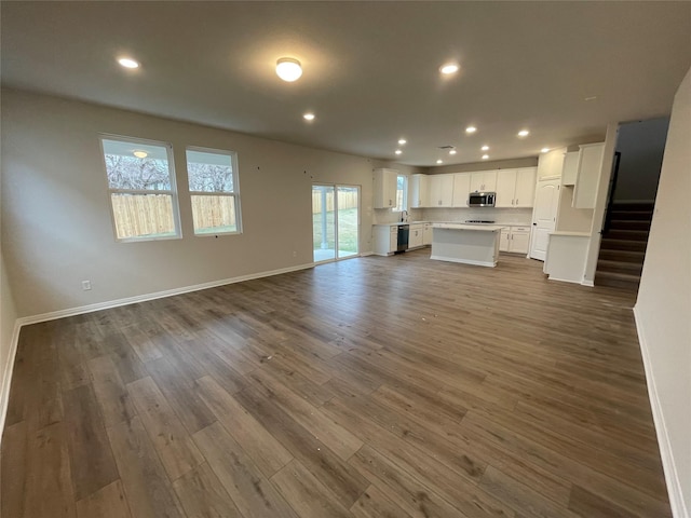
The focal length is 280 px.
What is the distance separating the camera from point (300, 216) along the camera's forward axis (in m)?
6.33

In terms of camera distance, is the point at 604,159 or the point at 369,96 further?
the point at 604,159

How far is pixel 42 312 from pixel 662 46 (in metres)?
7.02

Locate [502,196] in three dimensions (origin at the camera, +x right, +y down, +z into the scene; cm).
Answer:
(456, -180, 807)

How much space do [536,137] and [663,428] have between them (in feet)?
17.1

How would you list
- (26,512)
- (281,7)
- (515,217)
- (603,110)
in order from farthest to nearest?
(515,217), (603,110), (281,7), (26,512)

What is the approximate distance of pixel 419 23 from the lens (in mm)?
1979

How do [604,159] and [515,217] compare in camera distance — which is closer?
[604,159]

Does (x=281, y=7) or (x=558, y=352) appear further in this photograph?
(x=558, y=352)

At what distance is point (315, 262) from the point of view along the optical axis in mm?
6871

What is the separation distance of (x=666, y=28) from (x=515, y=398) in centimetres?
294

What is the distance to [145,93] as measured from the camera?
10.6 feet

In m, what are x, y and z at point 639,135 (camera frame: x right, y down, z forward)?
(7.23, -3.04, 6.84)

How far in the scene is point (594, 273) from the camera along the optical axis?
494 centimetres

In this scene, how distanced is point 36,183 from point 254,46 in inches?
129

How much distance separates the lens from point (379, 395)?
215 cm

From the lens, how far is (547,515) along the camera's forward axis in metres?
1.30

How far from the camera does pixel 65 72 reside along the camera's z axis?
273 cm

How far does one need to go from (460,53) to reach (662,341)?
278 cm

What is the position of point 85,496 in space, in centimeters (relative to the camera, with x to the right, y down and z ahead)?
(-131, 120, 141)

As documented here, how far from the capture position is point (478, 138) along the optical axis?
5418 mm

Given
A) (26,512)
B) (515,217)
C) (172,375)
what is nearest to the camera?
(26,512)

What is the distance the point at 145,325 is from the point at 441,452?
3506mm
